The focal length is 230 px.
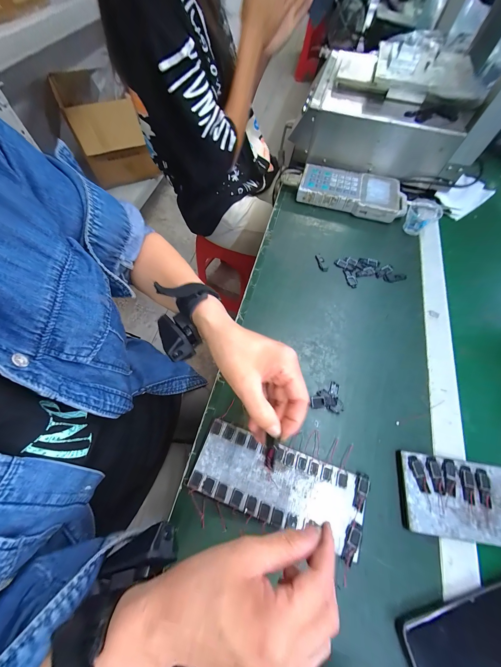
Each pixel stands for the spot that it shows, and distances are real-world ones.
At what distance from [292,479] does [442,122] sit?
26.46 inches

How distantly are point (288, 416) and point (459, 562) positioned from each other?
0.26 m

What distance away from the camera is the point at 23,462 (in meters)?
0.17

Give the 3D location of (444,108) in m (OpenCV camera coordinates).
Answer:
(0.393, -0.456, 0.468)

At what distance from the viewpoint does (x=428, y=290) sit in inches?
16.04

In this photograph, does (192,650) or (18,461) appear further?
(18,461)

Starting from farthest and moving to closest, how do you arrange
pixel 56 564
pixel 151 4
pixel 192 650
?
pixel 151 4 > pixel 56 564 > pixel 192 650

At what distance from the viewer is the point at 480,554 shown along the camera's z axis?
25.5 cm

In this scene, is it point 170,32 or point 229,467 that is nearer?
point 229,467

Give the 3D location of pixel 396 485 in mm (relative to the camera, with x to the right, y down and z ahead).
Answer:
(178, 187, 283)

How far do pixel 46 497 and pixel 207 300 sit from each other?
21.5cm

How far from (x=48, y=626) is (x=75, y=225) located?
1.076ft

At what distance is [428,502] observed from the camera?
0.27 meters

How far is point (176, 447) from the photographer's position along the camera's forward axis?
0.44m

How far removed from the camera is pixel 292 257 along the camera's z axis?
0.43 meters

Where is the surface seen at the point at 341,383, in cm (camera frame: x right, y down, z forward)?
(13.1, 7.3, 33.4)

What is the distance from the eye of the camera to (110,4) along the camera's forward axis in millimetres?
408

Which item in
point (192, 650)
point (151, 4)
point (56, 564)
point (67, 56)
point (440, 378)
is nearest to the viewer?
point (192, 650)

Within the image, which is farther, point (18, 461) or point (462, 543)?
point (462, 543)

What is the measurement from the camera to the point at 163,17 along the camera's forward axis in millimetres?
406

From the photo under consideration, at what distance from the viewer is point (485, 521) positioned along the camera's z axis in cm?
26.5

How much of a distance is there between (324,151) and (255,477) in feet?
2.21

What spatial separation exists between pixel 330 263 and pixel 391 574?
0.43 m
